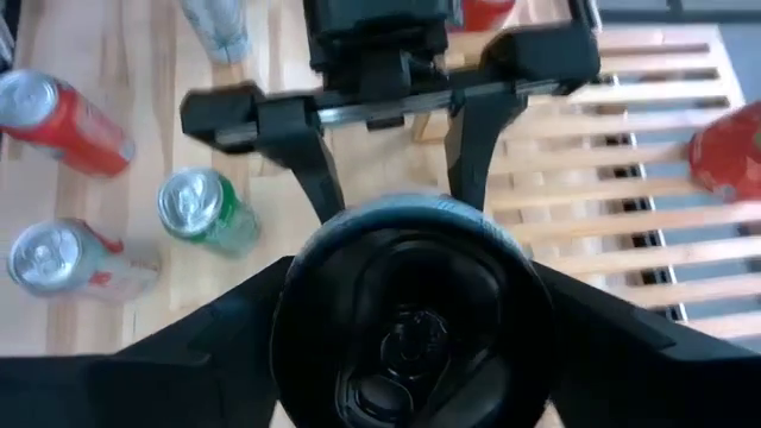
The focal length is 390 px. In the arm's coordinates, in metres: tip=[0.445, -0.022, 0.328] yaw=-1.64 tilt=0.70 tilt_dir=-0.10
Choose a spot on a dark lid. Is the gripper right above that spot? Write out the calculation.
Dark lid: pixel (409, 310)
Where the gripper would land: (415, 275)
Gap right in the picture ≈ -0.005 m
Gap up in the picture ≈ -0.012 m
Picture right, in the arm's axes = (cos(yaw), sin(yaw)) = (cos(-1.64), sin(-1.64)) = (-0.069, -0.998)
Picture up, in the arm's axes = (-sin(yaw), cos(yaw)) = (0.998, -0.069)
Move = gap right × picture right + gap up × picture up = -0.005 × (-0.069, -0.998) + (-0.012) × (0.998, -0.069) = (-0.012, 0.006) m
Target = tip + move = (0.445, -0.022) + (-0.012, 0.006) = (0.433, -0.016) m
Distance to move = √((-0.012)² + 0.006²) = 0.013 m
Lined up (within 0.02 m)? 0.013 < 0.02, so yes
